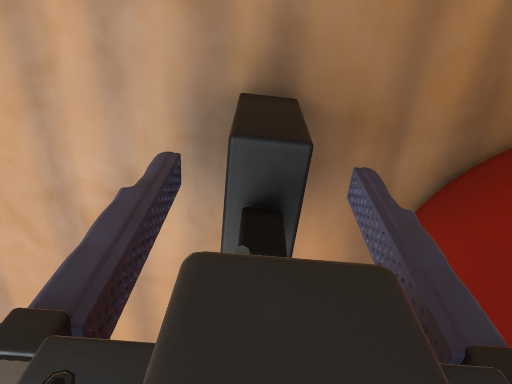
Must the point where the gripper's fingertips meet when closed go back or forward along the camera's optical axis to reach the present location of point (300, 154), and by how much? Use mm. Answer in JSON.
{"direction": "back", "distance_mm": 46}

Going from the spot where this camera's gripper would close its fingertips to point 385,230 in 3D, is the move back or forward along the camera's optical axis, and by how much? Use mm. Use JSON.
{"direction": "back", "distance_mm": 48}

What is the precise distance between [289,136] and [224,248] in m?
0.05

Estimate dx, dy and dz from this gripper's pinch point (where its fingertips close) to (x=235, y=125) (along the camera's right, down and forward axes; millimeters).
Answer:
(-12, -17, -39)

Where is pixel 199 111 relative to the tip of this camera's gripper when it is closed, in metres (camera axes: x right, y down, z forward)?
(-0.034, -0.034, 0.014)

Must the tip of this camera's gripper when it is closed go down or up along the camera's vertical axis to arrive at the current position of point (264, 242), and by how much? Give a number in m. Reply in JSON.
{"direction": "down", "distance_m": 0.024}

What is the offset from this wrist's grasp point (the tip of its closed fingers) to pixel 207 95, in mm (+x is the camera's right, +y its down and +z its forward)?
(-29, -41, 10)

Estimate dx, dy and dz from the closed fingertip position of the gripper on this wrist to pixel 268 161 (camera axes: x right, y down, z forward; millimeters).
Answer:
(0, -3, -44)

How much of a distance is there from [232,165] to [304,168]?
1.01 inches

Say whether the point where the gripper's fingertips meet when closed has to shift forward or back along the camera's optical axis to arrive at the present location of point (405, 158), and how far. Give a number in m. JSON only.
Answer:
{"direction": "forward", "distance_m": 0.024}

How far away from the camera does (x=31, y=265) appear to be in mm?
234

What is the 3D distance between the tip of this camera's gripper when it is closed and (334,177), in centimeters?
5.0

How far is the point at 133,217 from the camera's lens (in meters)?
0.11

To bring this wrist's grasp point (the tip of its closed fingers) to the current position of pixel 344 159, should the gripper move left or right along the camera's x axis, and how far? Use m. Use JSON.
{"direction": "right", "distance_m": 0.044}

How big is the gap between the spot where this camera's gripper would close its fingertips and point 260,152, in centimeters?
4.6

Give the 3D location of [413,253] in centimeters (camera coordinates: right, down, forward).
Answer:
(4.8, 1.9, 10.7)

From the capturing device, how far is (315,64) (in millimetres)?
170

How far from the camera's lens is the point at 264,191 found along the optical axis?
0.13 meters

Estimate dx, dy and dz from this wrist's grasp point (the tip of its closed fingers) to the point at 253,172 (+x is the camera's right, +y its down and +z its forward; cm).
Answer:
(-0.6, 0.1, -4.2)

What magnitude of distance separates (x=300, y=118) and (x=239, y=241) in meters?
0.06
